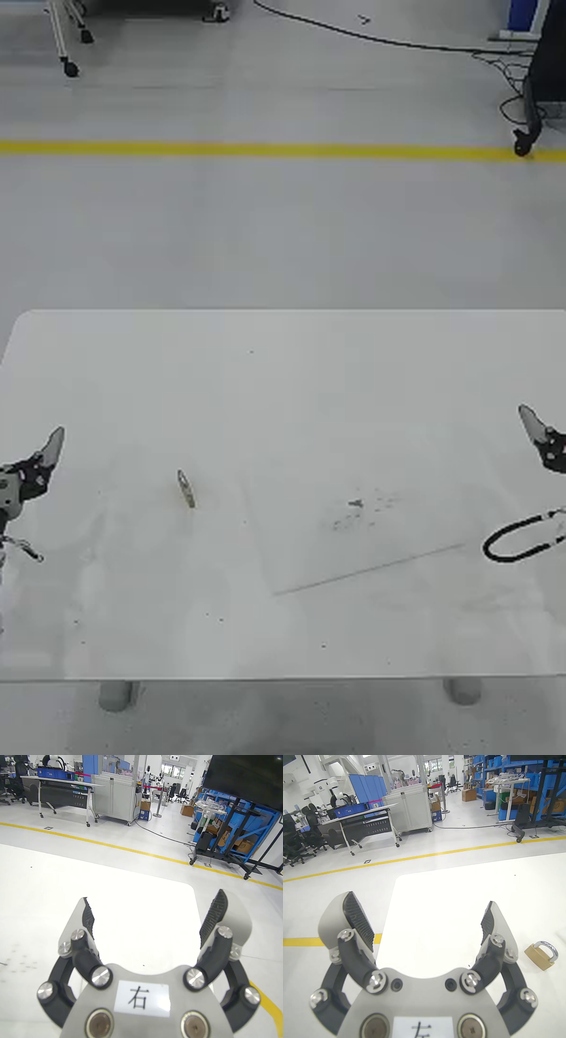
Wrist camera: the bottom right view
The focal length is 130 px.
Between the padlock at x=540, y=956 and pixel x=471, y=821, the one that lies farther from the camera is pixel x=471, y=821.
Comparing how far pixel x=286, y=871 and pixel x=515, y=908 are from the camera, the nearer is pixel x=515, y=908.
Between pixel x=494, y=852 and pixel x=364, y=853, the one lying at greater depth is pixel x=364, y=853.
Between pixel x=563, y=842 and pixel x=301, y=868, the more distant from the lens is pixel x=301, y=868.
